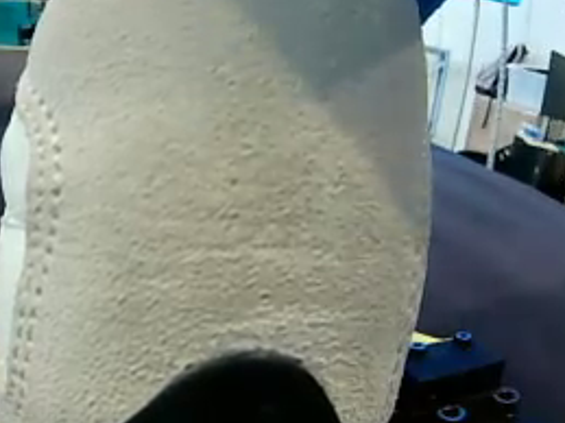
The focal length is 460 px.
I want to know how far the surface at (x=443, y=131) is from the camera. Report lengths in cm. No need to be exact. approximately 332 centimeters
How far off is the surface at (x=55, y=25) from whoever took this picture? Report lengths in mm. approximately 48 millimeters
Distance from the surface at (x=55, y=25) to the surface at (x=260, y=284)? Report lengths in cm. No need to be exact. approximately 4 centimeters
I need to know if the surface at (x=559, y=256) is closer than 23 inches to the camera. yes
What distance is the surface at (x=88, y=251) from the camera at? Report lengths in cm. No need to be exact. approximately 5 centimeters
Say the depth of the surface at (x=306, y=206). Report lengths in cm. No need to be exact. approximately 5 centimeters
